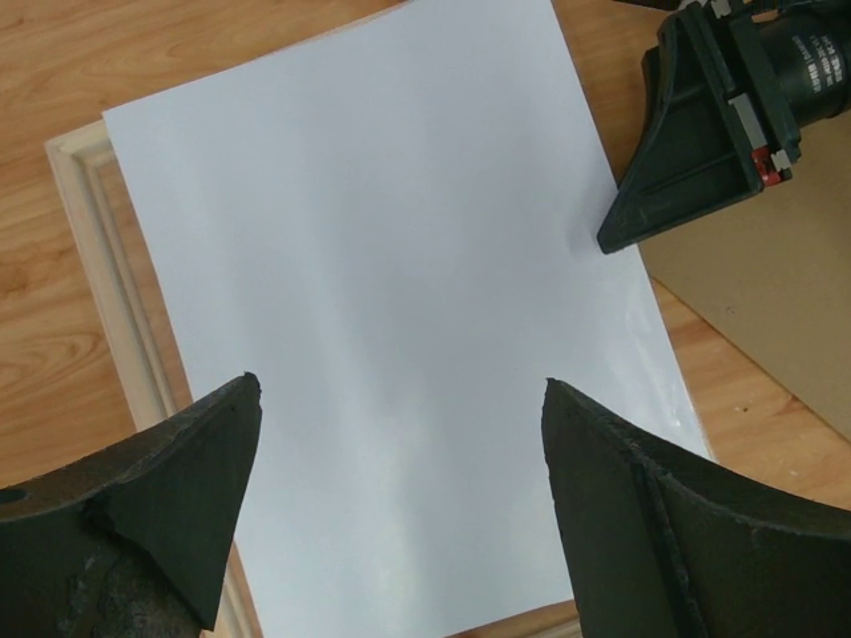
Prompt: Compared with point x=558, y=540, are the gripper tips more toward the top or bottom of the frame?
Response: top

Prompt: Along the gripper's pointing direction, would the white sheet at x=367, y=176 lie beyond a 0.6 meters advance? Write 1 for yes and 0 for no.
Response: 0

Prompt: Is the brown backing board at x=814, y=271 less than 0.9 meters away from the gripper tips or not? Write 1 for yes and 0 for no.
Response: 1

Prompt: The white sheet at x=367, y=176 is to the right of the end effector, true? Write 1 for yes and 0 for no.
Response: 0

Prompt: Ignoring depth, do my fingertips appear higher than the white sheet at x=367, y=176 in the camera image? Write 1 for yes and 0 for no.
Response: 0

